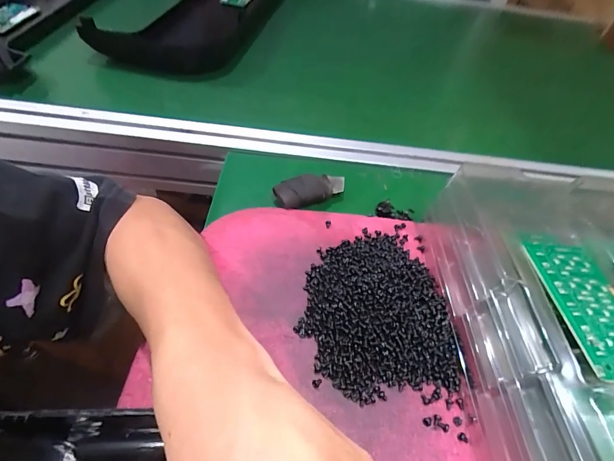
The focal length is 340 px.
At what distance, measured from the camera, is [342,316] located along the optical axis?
0.25 m

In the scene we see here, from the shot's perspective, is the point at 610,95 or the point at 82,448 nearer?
the point at 82,448

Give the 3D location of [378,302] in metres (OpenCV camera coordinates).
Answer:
(0.052, 0.052, 0.252)

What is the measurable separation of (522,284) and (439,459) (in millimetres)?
117

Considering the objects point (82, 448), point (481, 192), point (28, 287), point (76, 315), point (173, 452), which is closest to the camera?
point (173, 452)

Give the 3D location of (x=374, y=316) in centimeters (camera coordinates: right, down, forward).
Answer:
(4.8, 6.1, 24.5)

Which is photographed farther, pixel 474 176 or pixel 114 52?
pixel 114 52

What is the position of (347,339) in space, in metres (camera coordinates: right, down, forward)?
(0.028, 0.076, 0.240)

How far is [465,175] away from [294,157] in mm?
182

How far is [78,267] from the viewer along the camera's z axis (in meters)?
0.26

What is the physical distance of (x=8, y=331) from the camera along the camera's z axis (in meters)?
0.24

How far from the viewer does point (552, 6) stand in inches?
41.17

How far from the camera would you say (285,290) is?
267 millimetres

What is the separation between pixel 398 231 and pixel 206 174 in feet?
0.80

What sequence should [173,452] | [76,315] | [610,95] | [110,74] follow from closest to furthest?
[173,452] → [76,315] → [110,74] → [610,95]

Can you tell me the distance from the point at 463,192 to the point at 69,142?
0.43 m

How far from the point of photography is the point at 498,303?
0.708 feet

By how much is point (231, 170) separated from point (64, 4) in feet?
2.29

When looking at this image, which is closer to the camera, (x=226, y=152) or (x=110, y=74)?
(x=226, y=152)

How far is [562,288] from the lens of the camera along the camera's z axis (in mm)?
218

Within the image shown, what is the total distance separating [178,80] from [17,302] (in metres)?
0.36

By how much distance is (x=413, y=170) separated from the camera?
395mm

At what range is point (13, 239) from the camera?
219 millimetres
